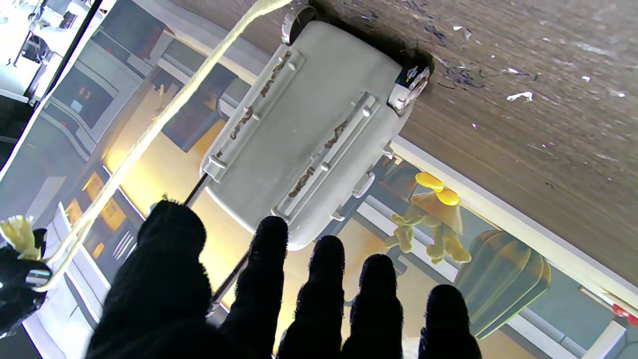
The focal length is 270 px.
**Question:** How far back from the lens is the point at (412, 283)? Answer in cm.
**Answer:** 54.3 centimetres

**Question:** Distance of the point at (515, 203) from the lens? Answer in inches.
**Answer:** 18.5 inches

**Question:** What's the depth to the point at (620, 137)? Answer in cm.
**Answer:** 22.0 centimetres

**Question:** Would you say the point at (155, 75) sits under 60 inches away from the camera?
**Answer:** yes

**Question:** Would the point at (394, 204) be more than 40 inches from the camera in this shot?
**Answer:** no

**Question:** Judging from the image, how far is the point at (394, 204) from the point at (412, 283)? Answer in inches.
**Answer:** 6.4 inches

